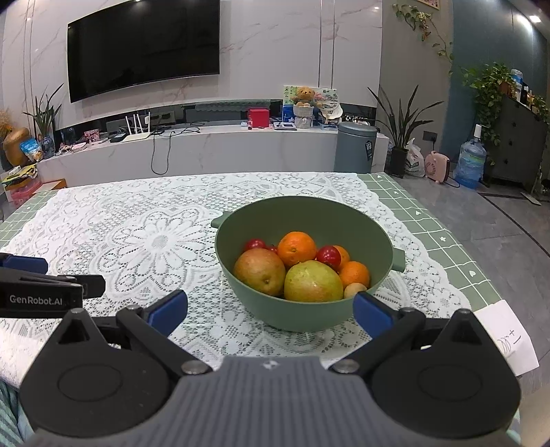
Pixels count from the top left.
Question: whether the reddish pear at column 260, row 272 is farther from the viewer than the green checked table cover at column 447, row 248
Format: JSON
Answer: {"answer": false}

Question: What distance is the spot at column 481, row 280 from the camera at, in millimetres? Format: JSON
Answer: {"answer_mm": 325}

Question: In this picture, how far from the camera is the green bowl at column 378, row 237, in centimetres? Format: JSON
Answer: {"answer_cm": 29.9}

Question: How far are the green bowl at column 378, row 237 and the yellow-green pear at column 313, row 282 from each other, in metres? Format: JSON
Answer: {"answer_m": 0.109}

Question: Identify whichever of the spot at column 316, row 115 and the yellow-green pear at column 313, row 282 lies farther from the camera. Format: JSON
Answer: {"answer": "spot at column 316, row 115"}

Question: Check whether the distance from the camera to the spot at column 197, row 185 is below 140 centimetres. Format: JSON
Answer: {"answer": true}

